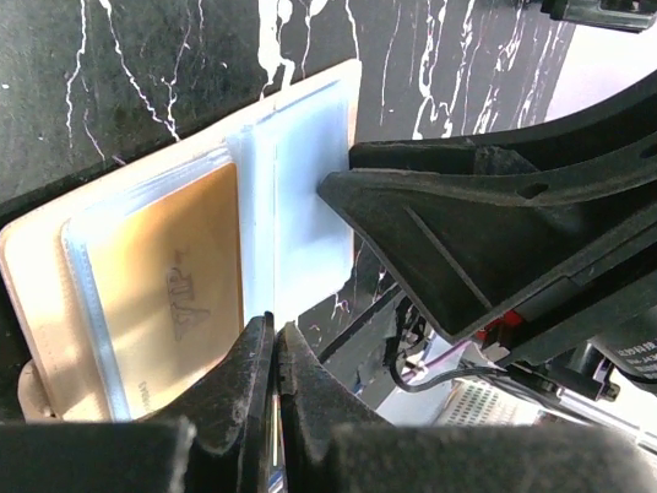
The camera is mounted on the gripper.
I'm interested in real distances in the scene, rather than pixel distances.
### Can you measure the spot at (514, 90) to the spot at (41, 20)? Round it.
The spot at (514, 90) and the spot at (41, 20) are 17 in apart.

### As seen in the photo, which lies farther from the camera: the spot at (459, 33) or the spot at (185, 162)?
Comparing the spot at (459, 33) with the spot at (185, 162), the object at greater depth is the spot at (459, 33).

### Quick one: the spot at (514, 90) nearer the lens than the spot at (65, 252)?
No.

